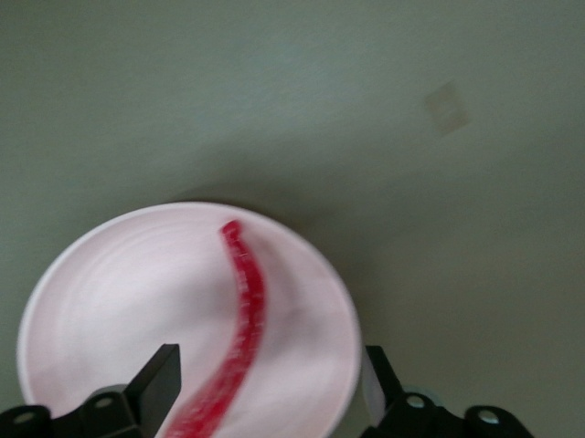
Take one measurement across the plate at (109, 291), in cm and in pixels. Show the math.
True size ≈ 19.3 cm
Edges: (22, 320), (356, 320)
Size in pixels = 356 − 22 = 334 px
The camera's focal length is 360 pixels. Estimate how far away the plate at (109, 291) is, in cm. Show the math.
Distance = focal length × true size ÷ size in pixels = 360 × 19.3 ÷ 334 = 20.8 cm
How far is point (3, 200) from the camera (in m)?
0.208
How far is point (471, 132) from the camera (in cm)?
22.6
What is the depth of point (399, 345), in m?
0.251
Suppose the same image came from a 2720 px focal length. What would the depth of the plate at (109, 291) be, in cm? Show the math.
Distance = focal length × true size ÷ size in pixels = 2720 × 19.3 ÷ 334 = 157.2 cm
